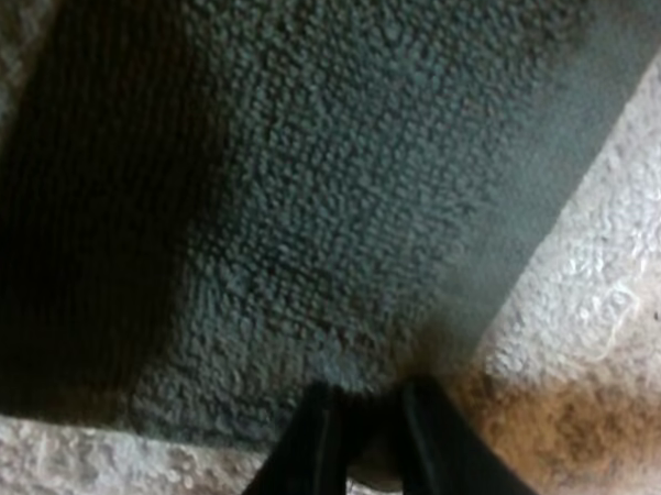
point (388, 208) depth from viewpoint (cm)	11
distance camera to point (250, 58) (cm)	10
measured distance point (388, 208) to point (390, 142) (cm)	1
